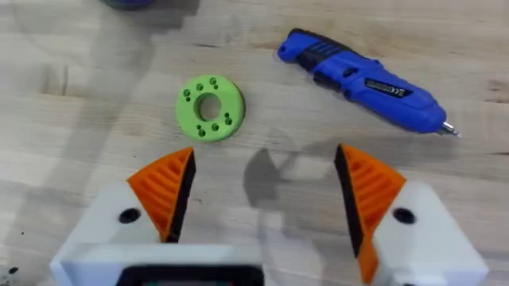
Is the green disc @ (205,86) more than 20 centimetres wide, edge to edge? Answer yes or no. No.
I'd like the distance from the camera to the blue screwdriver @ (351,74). That's 33.2 centimetres.
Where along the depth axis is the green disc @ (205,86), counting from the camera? It's 37.9 centimetres away.
